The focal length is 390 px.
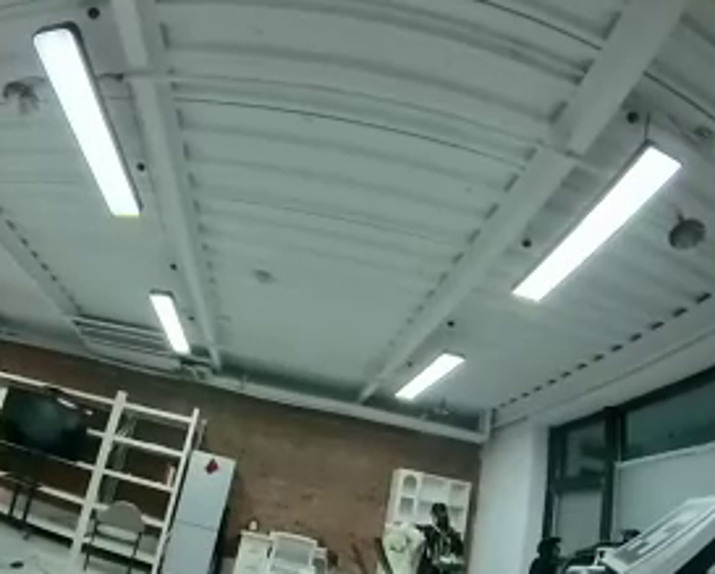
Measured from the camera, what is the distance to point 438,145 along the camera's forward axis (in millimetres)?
2170

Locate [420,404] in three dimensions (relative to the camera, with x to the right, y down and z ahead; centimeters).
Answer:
(83.9, 145.6, 498.8)

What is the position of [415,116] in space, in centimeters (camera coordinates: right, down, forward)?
(29.9, -83.5, 203.1)

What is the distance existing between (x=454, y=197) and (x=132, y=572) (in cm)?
435.3

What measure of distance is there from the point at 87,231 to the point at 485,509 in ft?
17.560

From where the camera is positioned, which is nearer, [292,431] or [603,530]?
[603,530]

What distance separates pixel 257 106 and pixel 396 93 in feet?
2.226

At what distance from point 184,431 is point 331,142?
356.1 centimetres

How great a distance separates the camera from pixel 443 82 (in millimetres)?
1881

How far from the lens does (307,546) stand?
11.439ft

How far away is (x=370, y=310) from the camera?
141.77 inches

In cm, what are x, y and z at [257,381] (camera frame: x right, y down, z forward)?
(-119.3, 113.0, 463.3)

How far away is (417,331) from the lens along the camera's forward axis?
3514 millimetres

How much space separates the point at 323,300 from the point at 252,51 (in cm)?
214.4

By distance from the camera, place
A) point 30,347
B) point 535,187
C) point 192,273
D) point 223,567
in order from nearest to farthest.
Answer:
point 535,187 < point 192,273 < point 223,567 < point 30,347

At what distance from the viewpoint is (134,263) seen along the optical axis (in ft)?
10.841

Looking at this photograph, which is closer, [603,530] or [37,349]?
[603,530]

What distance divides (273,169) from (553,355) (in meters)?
3.057

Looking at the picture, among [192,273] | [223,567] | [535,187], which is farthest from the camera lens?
[223,567]

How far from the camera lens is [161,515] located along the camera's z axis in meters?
3.442

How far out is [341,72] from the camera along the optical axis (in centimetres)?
187.0

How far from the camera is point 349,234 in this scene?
281.1 cm

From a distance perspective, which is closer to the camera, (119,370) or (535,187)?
(535,187)
